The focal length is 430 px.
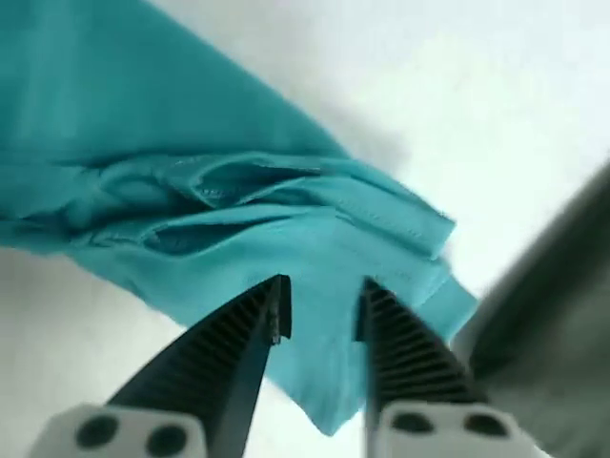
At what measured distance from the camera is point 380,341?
10.1 cm

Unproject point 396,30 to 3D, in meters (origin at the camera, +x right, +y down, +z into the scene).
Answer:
(0.031, -0.077, 0.167)

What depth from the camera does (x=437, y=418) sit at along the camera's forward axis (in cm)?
7.6

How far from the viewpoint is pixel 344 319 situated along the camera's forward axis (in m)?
0.196

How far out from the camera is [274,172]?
17.1 centimetres

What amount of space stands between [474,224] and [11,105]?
19.6 cm

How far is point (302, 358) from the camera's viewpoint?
0.673ft

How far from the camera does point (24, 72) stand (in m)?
0.164

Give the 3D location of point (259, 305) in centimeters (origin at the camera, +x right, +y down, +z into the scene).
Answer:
(-1.5, 2.1, 11.8)

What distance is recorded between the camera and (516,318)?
0.196 meters

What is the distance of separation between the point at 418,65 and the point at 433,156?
3.7 cm

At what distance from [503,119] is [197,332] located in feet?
0.483

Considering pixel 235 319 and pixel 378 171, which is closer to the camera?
pixel 235 319

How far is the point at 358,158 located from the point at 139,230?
9.3cm

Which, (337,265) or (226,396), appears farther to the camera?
(337,265)

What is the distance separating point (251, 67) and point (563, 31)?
0.124m

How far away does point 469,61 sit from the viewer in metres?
0.171

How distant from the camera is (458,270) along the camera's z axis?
0.198 meters

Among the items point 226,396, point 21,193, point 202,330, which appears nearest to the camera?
point 226,396

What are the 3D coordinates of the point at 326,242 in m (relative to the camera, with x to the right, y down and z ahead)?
(0.005, 0.006, 0.181)

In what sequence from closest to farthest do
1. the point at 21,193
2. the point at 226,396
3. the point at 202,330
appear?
the point at 226,396
the point at 202,330
the point at 21,193

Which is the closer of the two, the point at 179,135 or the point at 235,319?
the point at 235,319

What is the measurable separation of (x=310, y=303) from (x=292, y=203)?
0.159 feet
